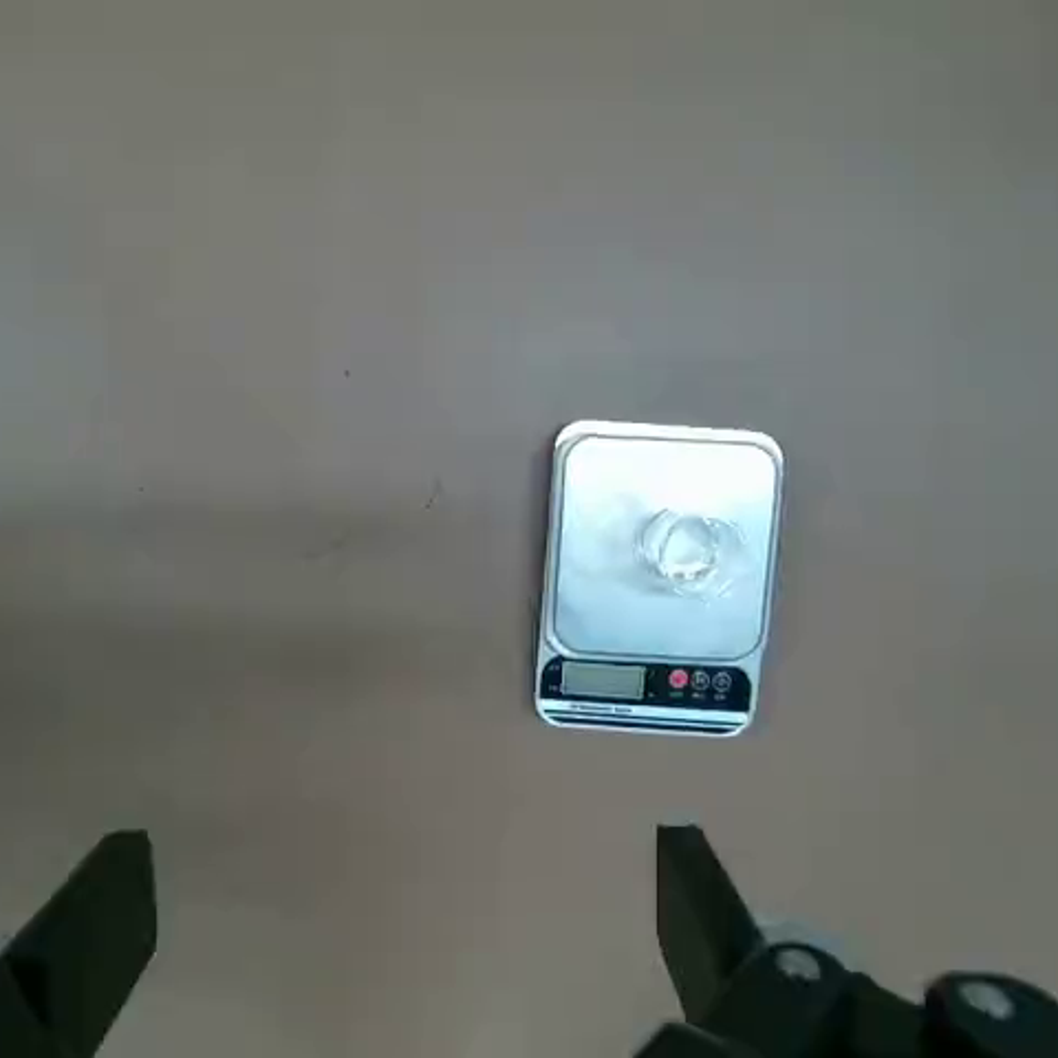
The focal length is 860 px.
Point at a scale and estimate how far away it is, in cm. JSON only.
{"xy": [664, 512], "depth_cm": 53.5}
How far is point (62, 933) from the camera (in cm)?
11.6
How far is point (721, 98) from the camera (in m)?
0.539
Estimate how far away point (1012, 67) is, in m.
0.535
